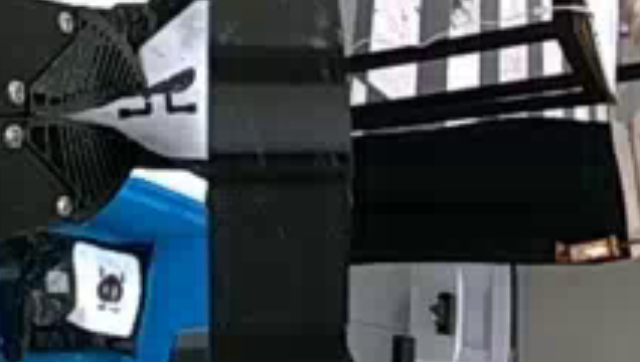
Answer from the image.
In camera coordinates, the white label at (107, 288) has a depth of 0.46 meters.
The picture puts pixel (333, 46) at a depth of 0.11 meters.
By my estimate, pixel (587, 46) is 1.20 meters from the camera.
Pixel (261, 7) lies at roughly 0.11 meters from the camera.
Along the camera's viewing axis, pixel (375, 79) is 2.46 meters out.
